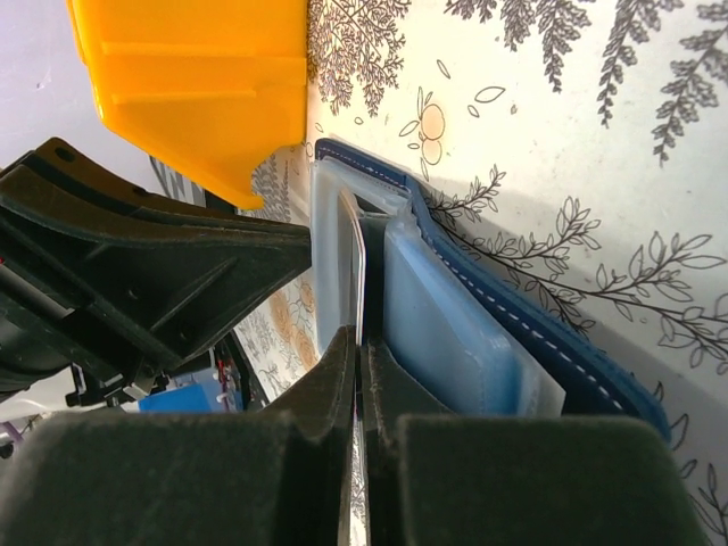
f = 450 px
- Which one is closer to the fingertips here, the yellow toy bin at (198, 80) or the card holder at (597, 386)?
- The card holder.
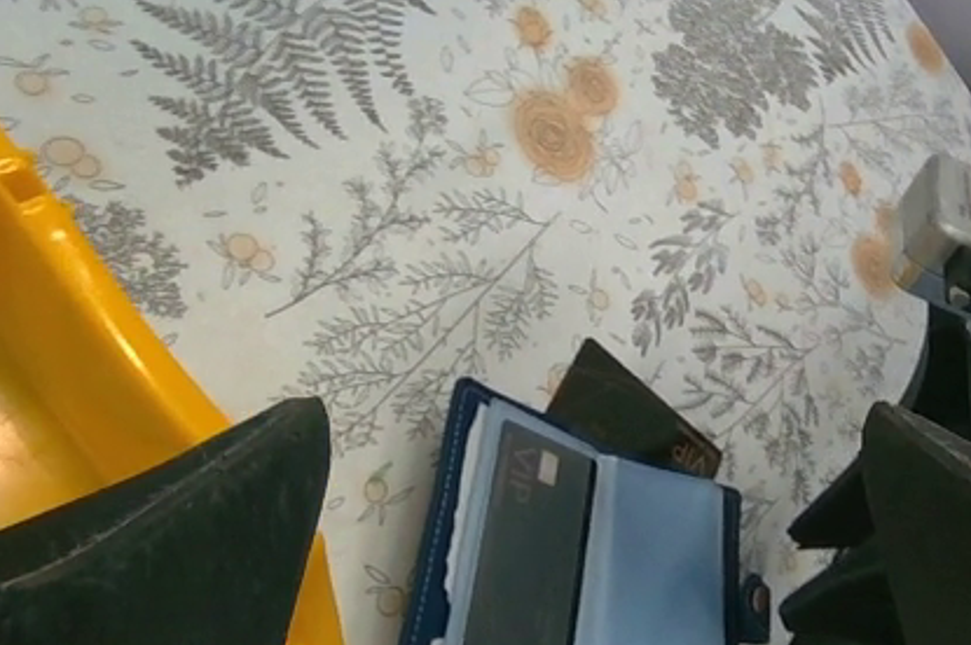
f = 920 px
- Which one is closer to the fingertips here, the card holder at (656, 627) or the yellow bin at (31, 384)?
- The yellow bin.
